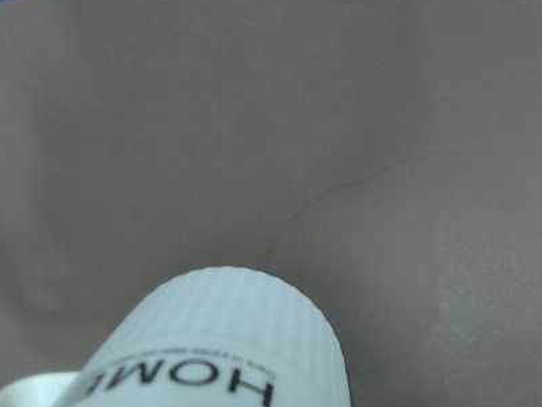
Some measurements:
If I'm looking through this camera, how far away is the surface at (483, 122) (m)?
About 0.203 m
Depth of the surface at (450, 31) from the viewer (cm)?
About 19.7 cm
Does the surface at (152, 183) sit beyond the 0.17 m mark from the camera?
Yes
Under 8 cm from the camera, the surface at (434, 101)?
No
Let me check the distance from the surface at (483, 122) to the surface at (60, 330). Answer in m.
About 0.165 m
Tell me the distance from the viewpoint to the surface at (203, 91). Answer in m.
About 0.208 m
